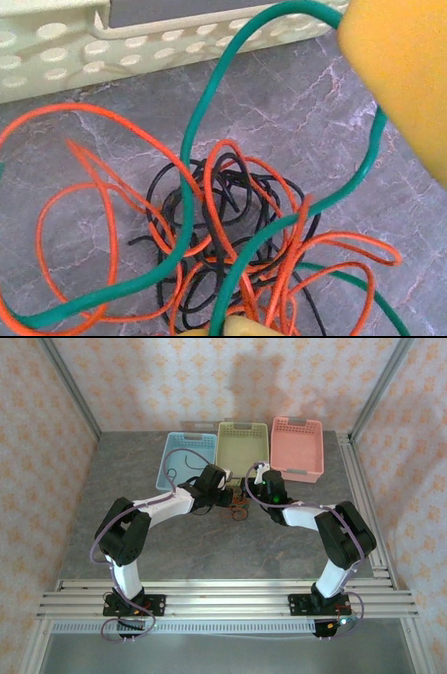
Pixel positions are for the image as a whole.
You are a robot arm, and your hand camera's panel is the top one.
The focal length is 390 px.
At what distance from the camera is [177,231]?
0.526 ft

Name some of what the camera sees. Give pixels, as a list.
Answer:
- cables (226, 244)
- green cable (186, 155)

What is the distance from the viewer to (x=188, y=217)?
12.5cm

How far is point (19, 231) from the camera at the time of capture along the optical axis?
0.483 feet

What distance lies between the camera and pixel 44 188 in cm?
15.4

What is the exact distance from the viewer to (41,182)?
0.155 meters

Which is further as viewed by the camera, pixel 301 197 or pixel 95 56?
pixel 301 197

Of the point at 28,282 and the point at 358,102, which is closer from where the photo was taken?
the point at 28,282

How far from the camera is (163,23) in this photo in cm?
13.0

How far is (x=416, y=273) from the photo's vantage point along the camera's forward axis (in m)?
0.210

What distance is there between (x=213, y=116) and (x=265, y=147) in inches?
1.20

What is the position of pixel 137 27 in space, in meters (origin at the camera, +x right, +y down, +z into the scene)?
(-0.028, -0.045, 0.126)

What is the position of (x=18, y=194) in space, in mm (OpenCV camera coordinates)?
(-82, 11, 150)

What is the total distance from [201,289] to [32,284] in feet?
0.226

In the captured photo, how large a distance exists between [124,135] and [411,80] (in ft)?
0.428

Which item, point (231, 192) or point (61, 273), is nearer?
point (61, 273)

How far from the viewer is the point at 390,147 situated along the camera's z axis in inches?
8.80

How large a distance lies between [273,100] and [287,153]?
1.11 inches
